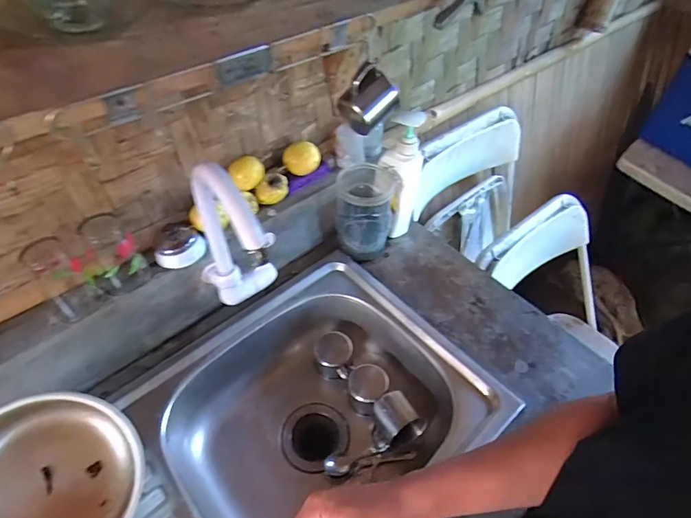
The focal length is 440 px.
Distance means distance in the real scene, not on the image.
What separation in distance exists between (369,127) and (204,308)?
15.55 inches

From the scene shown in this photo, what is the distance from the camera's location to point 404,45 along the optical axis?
0.83 metres

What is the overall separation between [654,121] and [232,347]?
61.33 inches

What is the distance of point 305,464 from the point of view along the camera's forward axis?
2.229 feet

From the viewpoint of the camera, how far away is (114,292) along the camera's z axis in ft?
2.03

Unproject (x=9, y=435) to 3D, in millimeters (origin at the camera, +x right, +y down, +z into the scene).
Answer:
(-393, 207, 514)

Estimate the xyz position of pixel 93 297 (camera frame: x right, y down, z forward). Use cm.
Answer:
(-34.8, 5.3, 60.6)

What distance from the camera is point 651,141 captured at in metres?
1.46

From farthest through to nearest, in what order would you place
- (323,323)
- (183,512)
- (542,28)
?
1. (542,28)
2. (323,323)
3. (183,512)

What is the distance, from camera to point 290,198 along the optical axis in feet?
2.42

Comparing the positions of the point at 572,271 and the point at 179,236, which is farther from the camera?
the point at 572,271

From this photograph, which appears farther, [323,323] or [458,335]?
[323,323]

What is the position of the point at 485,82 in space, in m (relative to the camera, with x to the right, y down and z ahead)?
(0.339, -0.429, 1.062)

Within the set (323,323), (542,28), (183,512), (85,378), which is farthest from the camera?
(542,28)

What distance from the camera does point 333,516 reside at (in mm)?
375

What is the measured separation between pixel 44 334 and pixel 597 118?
1858 millimetres

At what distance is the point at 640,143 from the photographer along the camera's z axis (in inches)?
58.23

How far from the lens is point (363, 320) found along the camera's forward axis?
794 mm

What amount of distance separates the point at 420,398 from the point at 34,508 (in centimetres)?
53.2

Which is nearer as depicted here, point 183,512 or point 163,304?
point 183,512

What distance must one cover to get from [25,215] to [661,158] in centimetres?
171.3

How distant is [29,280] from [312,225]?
42.6cm

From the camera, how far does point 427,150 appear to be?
0.92 metres
